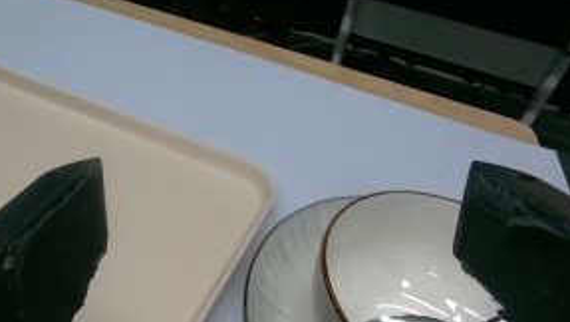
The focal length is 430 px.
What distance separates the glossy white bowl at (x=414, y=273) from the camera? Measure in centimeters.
23.2 centimeters
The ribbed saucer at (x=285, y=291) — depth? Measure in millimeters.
223 millimeters
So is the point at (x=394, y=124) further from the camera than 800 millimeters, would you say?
no
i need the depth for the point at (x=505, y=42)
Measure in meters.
1.652 meters
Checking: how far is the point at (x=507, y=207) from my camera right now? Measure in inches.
3.3 inches
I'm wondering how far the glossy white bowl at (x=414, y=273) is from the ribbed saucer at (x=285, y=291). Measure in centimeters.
6.8 centimeters
